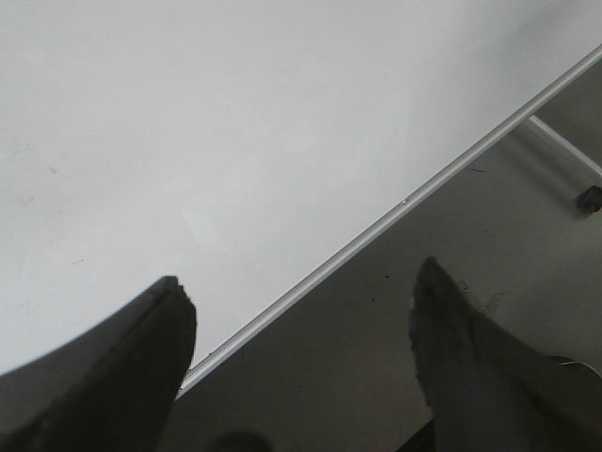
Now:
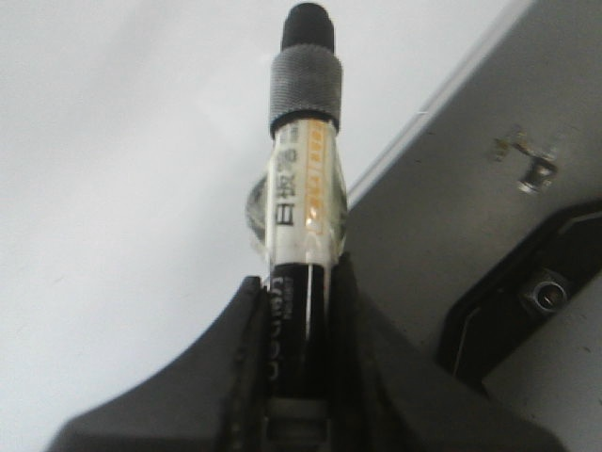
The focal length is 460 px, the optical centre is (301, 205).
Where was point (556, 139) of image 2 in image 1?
[494, 296]
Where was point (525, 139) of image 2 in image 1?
[468, 293]
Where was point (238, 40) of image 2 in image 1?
[286, 95]
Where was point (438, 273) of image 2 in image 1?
[385, 416]
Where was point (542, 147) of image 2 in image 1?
[482, 302]
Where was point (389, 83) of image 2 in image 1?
[381, 166]
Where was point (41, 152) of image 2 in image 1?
[125, 134]
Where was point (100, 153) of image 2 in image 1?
[165, 151]
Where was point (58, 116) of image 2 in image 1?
[149, 110]
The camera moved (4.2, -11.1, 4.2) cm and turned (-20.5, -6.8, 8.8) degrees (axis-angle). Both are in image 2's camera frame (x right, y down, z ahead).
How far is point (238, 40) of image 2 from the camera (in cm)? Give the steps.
Same point in image 1: (286, 95)
Lens distortion: small
Corrected for the turn = (286, 95) rotated by (20.5, 6.8, -8.8) degrees = (309, -104)
Disparity in y = -104 - 40 = -144 px
Pixels from centre = -104 - 205 = -309 px
Depth = (focal length · move down - pixels from centre · move ahead) / disparity = (460 · (-11.1) - (-309) · 4.2) / (-144) = (-5106 - (-1297.8)) / (-144) = -3808.2 / (-144) = 26.4 cm
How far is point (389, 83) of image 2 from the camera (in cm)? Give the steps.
Same point in image 1: (381, 166)
Lens distortion: small
Corrected for the turn = (381, 166) rotated by (20.5, 6.8, -8.8) degrees = (429, -35)
Disparity in y = -35 - 83 = -118 px
Pixels from centre = -35 - 205 = -240 px
Depth = (focal length · move down - pixels from centre · move ahead) / disparity = (460 · (-11.1) - (-240) · 4.2) / (-118) = (-5106 - (-1008)) / (-118) = -4098 / (-118) = 34.7 cm
